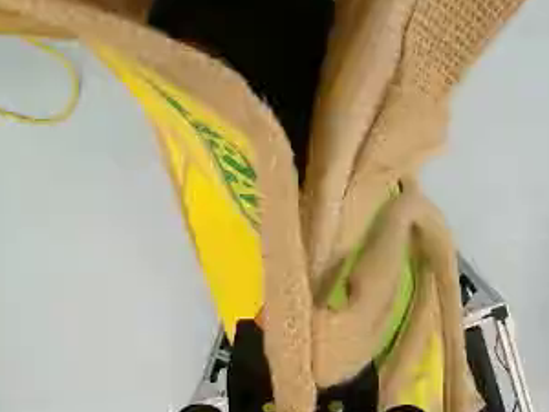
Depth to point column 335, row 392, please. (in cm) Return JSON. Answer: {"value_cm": 13.0}
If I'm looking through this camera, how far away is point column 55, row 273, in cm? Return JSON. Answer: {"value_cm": 128.7}
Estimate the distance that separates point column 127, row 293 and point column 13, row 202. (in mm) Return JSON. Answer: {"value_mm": 391}
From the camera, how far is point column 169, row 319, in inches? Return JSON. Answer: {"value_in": 51.4}
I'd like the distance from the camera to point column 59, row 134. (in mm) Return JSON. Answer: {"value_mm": 1173}
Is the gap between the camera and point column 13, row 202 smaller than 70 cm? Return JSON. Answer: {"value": false}
